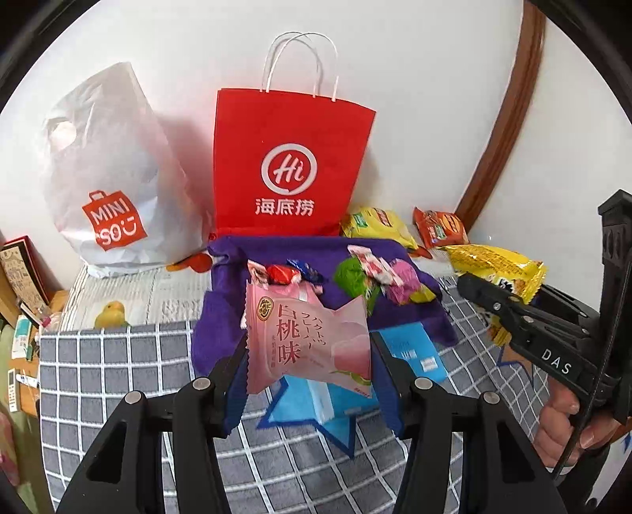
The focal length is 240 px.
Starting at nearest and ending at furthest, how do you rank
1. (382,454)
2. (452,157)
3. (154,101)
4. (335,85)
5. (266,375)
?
(266,375) < (382,454) < (154,101) < (335,85) < (452,157)

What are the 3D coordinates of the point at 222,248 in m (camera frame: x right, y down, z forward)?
(-0.137, -0.040, 0.356)

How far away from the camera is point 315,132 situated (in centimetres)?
30.4

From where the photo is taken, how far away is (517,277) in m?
0.13

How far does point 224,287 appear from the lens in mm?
307

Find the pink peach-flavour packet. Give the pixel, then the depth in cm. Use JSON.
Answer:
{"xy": [310, 340], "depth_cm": 10.6}

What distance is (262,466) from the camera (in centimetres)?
18.6

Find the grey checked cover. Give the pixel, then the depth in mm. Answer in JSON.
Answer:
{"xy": [115, 368], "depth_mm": 209}

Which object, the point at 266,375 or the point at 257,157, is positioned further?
the point at 257,157

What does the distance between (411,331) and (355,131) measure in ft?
0.95

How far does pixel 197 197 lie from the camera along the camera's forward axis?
362mm

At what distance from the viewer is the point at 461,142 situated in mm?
478

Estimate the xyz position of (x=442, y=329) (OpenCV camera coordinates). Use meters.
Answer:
(0.207, 0.087, 0.338)

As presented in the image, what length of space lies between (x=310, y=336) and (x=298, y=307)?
0.01 m

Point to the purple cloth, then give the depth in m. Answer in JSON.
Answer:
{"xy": [277, 253], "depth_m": 0.416}

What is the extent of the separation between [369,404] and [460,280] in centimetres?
14.5

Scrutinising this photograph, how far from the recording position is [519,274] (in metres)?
0.12

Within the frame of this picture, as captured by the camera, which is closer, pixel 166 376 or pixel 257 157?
pixel 166 376

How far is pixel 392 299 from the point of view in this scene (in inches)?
14.01

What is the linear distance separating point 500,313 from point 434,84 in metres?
0.51
